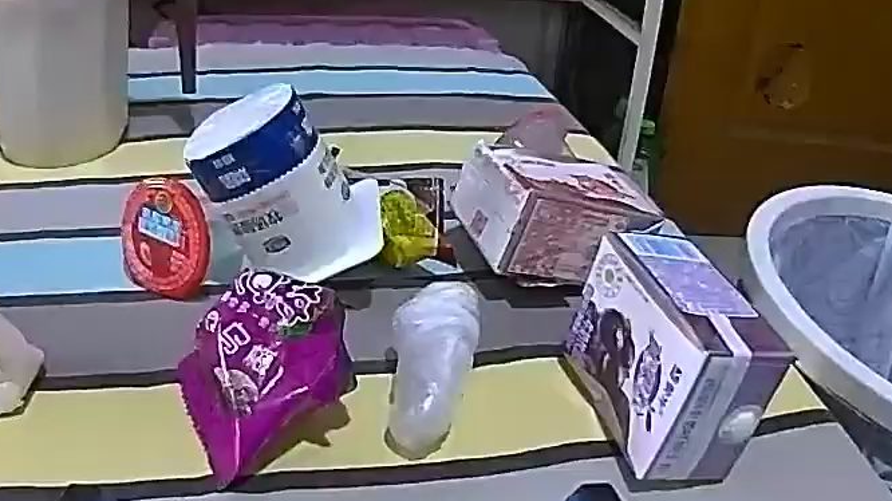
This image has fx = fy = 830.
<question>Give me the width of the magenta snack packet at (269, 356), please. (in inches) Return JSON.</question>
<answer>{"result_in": 2.3}</answer>
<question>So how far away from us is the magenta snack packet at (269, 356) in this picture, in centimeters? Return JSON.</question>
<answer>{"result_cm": 24.1}</answer>
